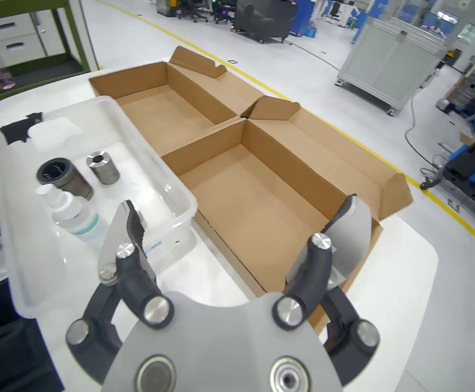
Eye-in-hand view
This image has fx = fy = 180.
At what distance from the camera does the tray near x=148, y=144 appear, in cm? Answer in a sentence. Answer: The depth of the tray near x=148, y=144 is 26.6 centimeters.
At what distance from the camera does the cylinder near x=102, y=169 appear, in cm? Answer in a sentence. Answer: The depth of the cylinder near x=102, y=169 is 30.0 centimeters.
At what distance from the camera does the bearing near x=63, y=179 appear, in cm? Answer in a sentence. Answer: The depth of the bearing near x=63, y=179 is 25.2 centimeters.
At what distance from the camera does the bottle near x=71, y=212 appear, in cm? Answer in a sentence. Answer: The depth of the bottle near x=71, y=212 is 19.1 centimeters.
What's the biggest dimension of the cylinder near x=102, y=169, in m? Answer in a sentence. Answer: Along its longest axis, the cylinder near x=102, y=169 measures 0.062 meters.
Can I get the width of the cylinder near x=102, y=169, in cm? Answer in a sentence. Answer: To grasp the cylinder near x=102, y=169, the gripper must open about 3.7 centimeters.
